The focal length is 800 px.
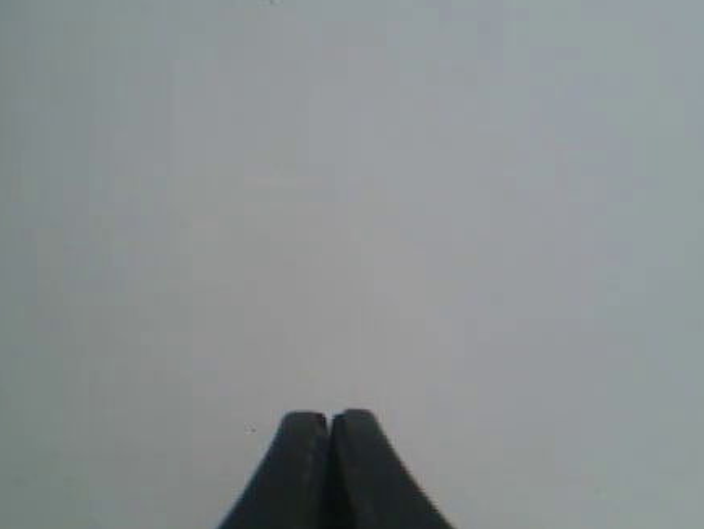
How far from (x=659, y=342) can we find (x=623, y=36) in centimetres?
25.1

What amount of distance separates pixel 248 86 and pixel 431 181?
0.567ft

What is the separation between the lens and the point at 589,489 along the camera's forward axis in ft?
2.335

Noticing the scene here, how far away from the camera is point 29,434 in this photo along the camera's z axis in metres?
0.747

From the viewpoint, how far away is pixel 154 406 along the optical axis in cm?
73.2

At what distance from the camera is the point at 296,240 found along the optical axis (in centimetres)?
68.8

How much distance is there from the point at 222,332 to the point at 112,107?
0.715 ft

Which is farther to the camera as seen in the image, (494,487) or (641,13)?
(494,487)

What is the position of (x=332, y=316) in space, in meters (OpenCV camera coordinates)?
(-0.017, 0.045, 0.700)

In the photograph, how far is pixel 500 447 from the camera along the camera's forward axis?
2.335 feet

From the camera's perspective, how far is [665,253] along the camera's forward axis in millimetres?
665

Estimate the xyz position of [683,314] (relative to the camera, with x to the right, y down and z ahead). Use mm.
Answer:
(272, 41, 673)

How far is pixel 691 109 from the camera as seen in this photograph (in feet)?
2.101

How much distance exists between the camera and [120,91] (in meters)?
0.671

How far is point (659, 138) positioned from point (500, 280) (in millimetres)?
168

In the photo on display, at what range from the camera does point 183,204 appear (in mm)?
689

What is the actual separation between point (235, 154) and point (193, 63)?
0.083m

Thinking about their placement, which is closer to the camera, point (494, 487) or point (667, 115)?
point (667, 115)

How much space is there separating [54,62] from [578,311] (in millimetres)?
491

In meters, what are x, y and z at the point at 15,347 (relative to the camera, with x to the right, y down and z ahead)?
(-0.310, 0.076, 0.729)

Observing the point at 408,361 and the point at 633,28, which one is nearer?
the point at 633,28
